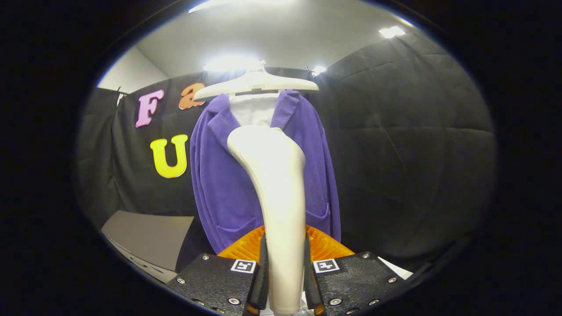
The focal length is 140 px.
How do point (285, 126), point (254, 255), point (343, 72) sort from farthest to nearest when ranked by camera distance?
point (343, 72), point (285, 126), point (254, 255)

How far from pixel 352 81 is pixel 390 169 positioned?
610 millimetres

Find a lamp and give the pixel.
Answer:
(232,63)

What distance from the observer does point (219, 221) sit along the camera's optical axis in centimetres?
34.5

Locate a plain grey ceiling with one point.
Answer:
(272,35)

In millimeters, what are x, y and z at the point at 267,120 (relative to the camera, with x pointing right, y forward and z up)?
(-44, 352, 129)

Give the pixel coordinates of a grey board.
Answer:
(149, 235)

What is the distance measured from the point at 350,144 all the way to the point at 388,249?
2.454 ft

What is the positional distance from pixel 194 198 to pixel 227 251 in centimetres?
96.1

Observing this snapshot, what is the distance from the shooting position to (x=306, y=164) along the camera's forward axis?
35.7 centimetres

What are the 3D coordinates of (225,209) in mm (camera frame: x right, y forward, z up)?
(-159, 345, -139)

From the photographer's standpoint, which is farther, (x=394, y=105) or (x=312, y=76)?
(x=312, y=76)

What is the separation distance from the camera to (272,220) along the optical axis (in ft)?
0.35

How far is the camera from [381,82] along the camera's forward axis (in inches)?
18.68

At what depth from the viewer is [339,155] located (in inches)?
34.76

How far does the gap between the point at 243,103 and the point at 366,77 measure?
2.265 feet

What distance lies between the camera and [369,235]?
631 millimetres

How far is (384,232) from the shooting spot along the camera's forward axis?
1.756ft

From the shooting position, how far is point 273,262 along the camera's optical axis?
8.7cm

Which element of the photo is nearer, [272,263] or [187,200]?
[272,263]
